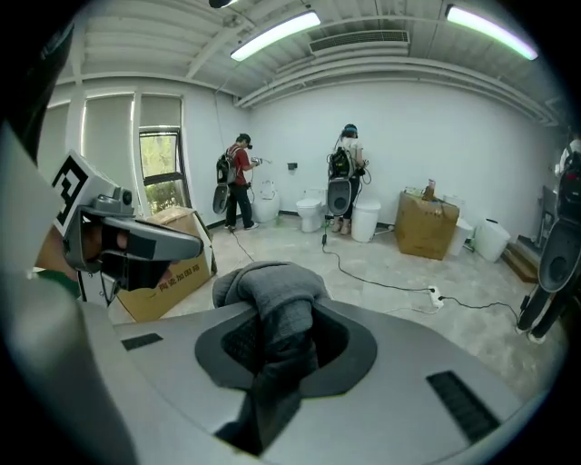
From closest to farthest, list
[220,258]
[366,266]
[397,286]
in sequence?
[397,286]
[366,266]
[220,258]

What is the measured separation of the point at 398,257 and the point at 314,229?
1208mm

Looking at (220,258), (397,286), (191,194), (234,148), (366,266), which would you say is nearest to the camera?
(397,286)

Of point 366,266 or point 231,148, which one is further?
point 231,148

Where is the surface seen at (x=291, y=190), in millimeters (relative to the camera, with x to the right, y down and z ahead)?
(9, -842, 2746)

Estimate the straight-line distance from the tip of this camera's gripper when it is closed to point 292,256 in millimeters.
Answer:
1411

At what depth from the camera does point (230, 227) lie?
7.417 ft

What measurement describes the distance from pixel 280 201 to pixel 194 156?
1.84m

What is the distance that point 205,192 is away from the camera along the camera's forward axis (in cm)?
222.5

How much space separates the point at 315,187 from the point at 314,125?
1.11 m

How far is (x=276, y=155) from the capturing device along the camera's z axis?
8.600 feet

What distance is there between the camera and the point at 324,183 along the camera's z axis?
2352 millimetres

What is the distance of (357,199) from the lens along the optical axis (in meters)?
1.77

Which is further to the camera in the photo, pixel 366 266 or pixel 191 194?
pixel 191 194

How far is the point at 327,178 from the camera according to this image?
229.8cm

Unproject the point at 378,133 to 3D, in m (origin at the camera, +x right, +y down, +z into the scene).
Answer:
(1.309, -1.471, 1.612)

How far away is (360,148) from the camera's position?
1.46 m

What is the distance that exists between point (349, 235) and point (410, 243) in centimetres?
82.5

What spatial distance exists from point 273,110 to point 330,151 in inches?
60.44

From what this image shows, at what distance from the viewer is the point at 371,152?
1769 mm

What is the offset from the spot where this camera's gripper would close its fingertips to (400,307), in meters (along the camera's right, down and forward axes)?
(0.796, 0.497, 0.653)

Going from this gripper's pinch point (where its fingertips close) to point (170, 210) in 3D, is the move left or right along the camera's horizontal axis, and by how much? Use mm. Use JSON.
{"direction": "left", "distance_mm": 1128}

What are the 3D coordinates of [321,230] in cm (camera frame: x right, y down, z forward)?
(47.8, -1.7, 212.5)

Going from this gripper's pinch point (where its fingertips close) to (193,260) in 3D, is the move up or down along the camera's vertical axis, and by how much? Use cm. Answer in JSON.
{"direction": "down", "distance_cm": 18.0}

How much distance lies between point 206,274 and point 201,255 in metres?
0.21

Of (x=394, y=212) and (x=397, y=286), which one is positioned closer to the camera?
(x=397, y=286)

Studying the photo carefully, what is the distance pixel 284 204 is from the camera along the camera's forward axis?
297.0 cm
